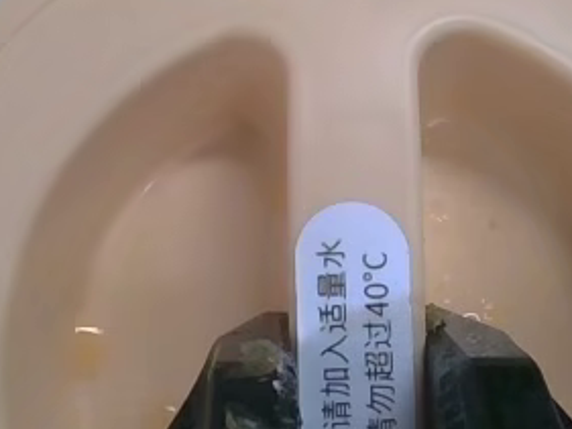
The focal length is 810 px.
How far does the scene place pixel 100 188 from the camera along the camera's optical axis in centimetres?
11.0

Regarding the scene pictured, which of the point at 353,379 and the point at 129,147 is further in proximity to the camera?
the point at 129,147

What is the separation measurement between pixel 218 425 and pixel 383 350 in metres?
0.022

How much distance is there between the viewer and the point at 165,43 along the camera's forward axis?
0.106 m

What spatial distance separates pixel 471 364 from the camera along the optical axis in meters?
0.081

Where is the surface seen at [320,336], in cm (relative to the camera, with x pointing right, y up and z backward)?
(0.4, -1.4, -9.0)

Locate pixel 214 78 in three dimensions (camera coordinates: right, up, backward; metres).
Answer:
(-0.010, 0.018, -0.109)

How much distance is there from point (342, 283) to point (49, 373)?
0.139 ft

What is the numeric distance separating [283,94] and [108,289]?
0.122 feet

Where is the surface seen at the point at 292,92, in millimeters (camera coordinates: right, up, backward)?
(1, 15, -102)

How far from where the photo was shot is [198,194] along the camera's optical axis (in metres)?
0.114

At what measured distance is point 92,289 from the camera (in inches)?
4.41

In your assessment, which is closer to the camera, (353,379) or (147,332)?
(353,379)

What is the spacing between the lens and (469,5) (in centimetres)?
10.8

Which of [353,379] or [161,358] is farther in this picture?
[161,358]

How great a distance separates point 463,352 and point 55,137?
0.058m

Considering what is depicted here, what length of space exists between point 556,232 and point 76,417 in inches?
2.84

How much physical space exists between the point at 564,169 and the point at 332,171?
0.122 ft

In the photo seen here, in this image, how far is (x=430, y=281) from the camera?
0.113 meters

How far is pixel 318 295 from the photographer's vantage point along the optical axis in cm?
9.2

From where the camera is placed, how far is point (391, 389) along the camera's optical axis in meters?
0.087
